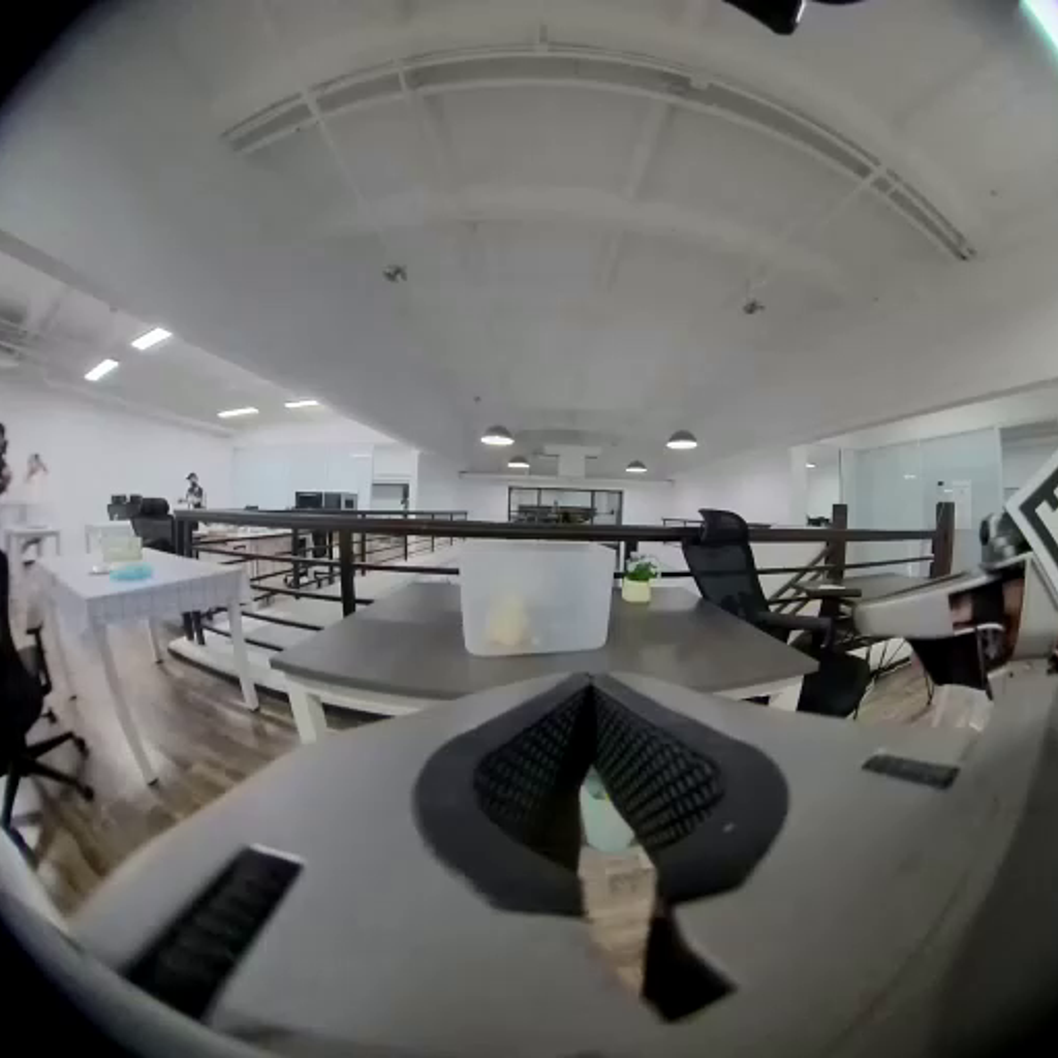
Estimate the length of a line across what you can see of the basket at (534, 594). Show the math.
Real span ≈ 33.3 cm
Edges: (459, 599), (610, 599)
Span in the image = 610 - 459 = 151 px
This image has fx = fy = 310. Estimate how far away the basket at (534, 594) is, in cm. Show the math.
Distance = focal length * real span / span in the image = 310 * 33.3 / 151 = 68.4 cm
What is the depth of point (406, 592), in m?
1.07
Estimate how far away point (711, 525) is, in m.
1.27
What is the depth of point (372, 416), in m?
3.40
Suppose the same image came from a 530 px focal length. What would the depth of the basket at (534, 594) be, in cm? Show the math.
Distance = focal length * real span / span in the image = 530 * 33.3 / 151 = 116.9 cm
